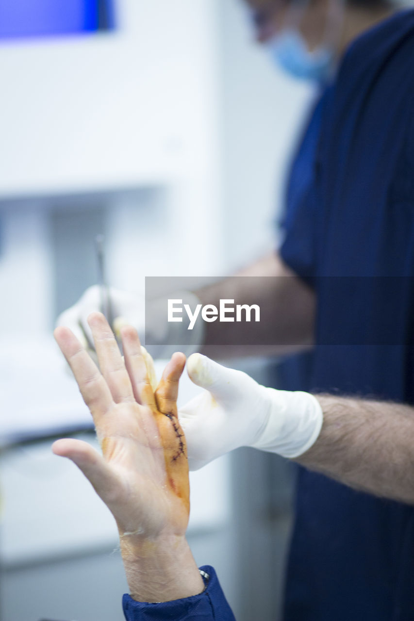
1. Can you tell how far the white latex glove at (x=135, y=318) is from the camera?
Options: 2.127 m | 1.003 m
1.003 m
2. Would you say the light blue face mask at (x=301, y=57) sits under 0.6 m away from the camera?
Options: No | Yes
No
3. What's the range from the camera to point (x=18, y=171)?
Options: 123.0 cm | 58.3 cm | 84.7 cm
123.0 cm
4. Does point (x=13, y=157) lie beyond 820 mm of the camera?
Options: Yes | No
Yes
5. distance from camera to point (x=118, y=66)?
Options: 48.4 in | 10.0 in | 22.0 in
48.4 in
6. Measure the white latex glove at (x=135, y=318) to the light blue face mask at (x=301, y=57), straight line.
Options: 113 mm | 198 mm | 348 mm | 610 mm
610 mm
